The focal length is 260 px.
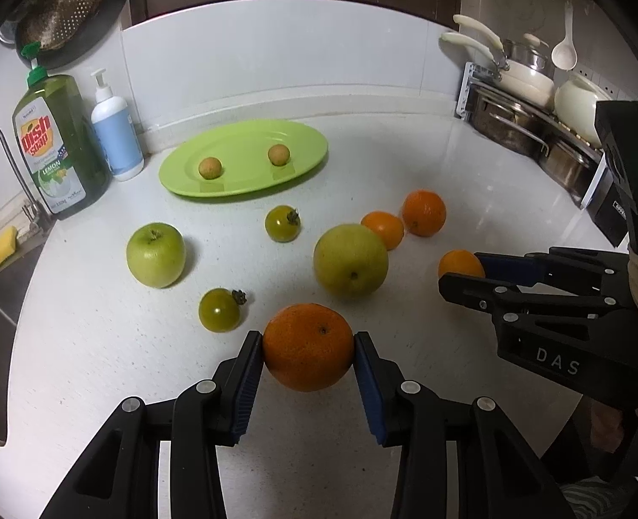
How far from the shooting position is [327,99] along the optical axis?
43.3cm

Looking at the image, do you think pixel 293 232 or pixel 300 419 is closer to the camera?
pixel 300 419

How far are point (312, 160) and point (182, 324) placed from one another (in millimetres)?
218

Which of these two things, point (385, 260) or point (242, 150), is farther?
point (242, 150)

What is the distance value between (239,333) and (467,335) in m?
0.160

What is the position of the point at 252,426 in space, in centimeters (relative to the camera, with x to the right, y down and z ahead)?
(-3.7, 9.4, 12.2)

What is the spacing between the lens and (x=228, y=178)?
28.2cm

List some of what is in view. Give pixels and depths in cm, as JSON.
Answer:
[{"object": "green plate", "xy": [302, 140], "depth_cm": 33.2}, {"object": "pear", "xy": [350, 261], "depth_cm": 15.3}]

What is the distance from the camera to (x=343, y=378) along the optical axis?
0.473 ft

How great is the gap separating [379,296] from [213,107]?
1.360 feet

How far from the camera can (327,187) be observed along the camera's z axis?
27.7cm

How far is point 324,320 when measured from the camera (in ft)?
0.356

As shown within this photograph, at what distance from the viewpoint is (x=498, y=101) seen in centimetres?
39.2

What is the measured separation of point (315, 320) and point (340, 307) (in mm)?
72

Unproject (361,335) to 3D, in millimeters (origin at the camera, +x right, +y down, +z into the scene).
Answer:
(19, 33, 111)

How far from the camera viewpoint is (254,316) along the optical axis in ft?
0.561

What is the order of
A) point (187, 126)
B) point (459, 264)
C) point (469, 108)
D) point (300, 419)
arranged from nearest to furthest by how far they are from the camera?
point (300, 419), point (459, 264), point (187, 126), point (469, 108)

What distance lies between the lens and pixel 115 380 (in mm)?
128
